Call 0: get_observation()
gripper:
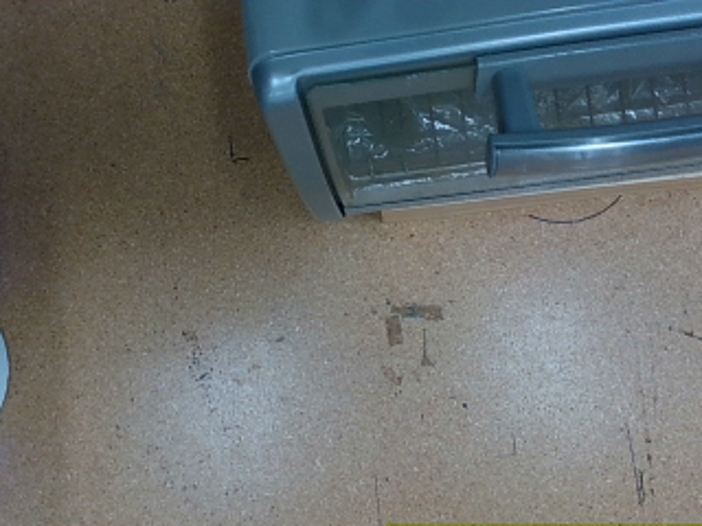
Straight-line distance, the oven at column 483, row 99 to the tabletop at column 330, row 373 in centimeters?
Just about 27.1 cm.
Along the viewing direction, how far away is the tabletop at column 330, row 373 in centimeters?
Somewhere near 51.8 cm.
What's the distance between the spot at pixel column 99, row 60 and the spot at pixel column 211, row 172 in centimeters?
About 13.0 cm.
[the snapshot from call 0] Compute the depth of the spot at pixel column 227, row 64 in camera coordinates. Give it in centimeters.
Maybe 54.0 cm.
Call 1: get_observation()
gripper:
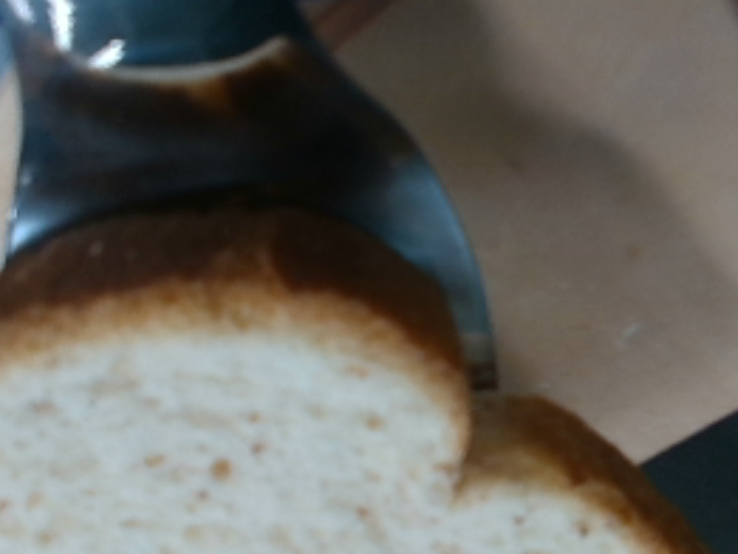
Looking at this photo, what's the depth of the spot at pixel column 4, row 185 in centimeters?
Maybe 14.8 cm.
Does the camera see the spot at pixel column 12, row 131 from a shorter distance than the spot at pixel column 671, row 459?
Yes
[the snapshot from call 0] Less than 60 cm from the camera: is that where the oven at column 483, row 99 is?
Yes
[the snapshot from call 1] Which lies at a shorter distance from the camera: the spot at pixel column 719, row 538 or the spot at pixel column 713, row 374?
The nearer one is the spot at pixel column 713, row 374.
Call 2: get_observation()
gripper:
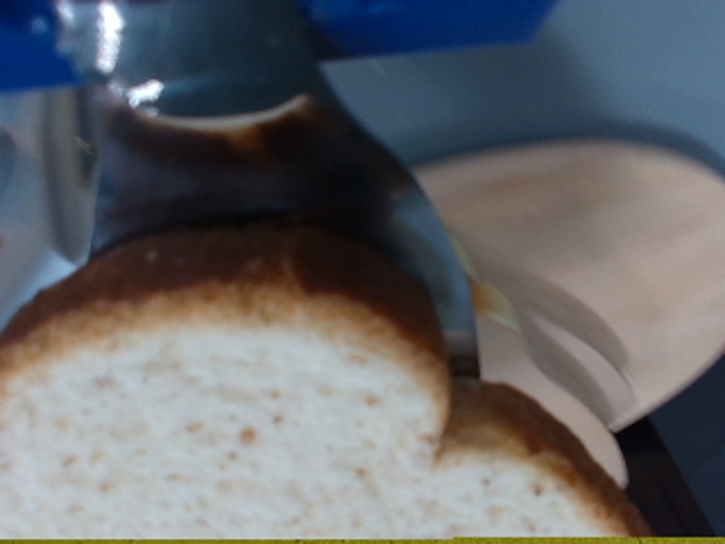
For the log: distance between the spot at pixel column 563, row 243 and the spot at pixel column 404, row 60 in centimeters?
Somewhere around 6.3 cm.
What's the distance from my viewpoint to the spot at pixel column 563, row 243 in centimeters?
That's 18.3 cm.
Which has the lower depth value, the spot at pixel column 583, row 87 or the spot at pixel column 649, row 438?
The spot at pixel column 583, row 87 is nearer the lens.
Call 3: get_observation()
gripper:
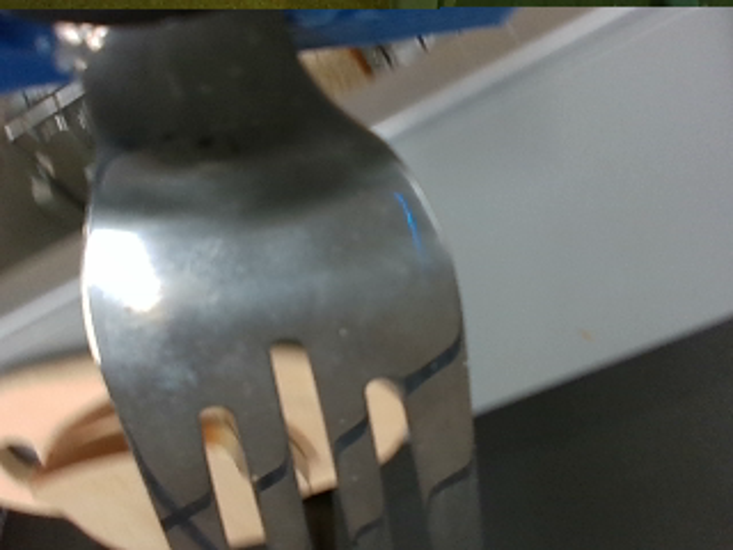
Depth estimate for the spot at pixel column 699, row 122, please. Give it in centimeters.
The depth is 24.7 cm.
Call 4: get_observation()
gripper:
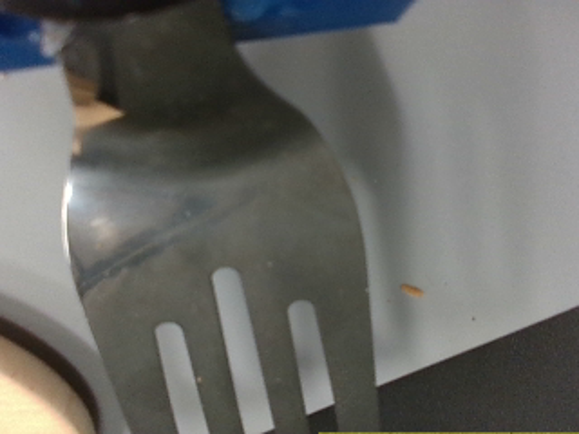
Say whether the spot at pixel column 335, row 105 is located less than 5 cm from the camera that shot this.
No
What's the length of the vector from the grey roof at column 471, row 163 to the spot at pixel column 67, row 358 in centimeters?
Around 11.4 cm, point to point.
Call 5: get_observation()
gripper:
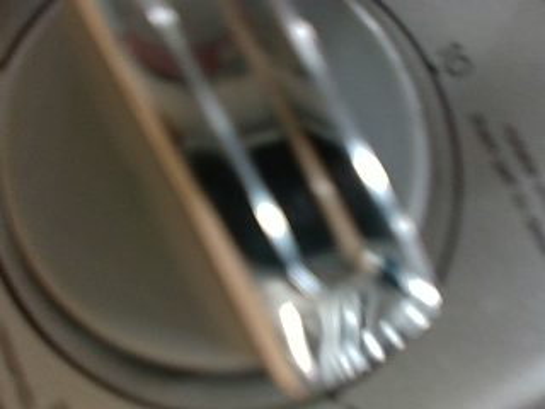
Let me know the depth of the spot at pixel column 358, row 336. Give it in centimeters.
4.5 cm, roughly.
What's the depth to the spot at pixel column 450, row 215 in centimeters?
4.9 cm.
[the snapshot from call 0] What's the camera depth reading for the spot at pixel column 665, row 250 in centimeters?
Looks like 51.1 cm.
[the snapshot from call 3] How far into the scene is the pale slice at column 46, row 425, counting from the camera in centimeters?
Somewhere near 29.6 cm.
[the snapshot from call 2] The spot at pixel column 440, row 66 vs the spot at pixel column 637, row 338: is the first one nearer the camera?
Yes
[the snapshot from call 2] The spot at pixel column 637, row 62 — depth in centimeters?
17.4 cm from the camera.
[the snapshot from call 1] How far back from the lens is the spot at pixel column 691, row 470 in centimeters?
It's roughly 41.1 cm from the lens.
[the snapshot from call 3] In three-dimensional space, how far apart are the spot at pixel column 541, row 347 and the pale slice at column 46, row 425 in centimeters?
Around 22.1 cm.
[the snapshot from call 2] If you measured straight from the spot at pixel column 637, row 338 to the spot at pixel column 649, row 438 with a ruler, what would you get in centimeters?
I get 4.9 cm.
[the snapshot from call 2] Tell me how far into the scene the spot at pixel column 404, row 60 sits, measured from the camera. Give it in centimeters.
The camera is 16.4 cm from the spot at pixel column 404, row 60.
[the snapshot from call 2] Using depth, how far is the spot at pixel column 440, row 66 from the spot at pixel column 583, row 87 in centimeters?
Straight line: 3.8 cm.
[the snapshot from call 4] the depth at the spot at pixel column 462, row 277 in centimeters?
14.1 cm, roughly.
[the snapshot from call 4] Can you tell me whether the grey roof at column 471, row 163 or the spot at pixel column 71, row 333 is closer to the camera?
Going with the grey roof at column 471, row 163.
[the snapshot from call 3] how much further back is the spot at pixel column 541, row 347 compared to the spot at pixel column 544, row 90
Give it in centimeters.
I'd say 10.1 cm.
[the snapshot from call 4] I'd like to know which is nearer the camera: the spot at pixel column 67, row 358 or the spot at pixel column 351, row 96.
The nearer one is the spot at pixel column 351, row 96.
